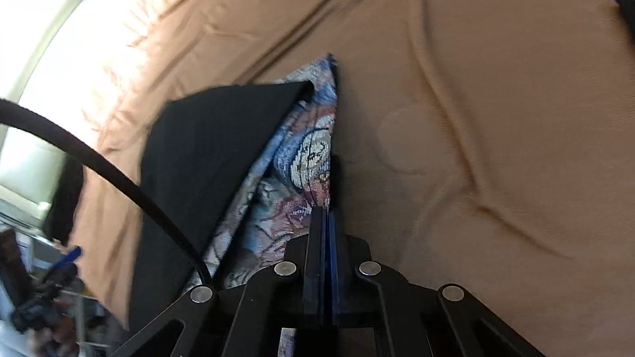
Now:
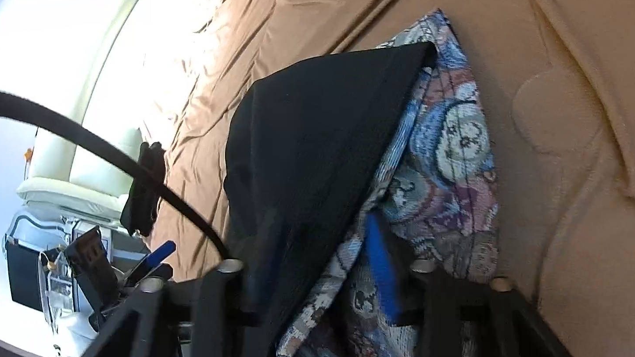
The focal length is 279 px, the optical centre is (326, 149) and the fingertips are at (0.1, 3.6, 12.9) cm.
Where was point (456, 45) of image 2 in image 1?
[332, 86]
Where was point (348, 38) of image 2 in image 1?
[255, 71]
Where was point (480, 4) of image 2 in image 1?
[372, 48]
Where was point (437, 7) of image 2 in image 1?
[328, 52]
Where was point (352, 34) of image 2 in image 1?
[259, 68]
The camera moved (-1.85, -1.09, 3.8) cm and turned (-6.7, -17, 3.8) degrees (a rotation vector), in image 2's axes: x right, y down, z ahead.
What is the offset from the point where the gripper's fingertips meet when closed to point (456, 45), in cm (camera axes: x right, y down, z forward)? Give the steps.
In image 1: (332, 86)
Lens distortion: too large to triangulate
Depth by eye ≈ 13.9 cm
Right of the camera ≈ 7.4 cm
Down from the camera ≈ -5.9 cm
From the fingertips = (right, down, depth) - fingertips = (7.4, -5.9, 13.9) - (0.1, 3.6, 12.9) = (7.3, -9.5, 1.0) cm
Between the fingers? no
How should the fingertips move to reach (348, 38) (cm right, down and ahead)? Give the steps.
In image 1: (255, 71)
Lens distortion: too large to triangulate
Depth by eye ≈ 25.6 cm
Right of the camera ≈ 2.1 cm
Down from the camera ≈ -10.7 cm
From the fingertips = (right, down, depth) - fingertips = (2.1, -10.7, 25.6) - (0.1, 3.6, 12.9) = (2.0, -14.3, 12.7) cm
Between the fingers? no
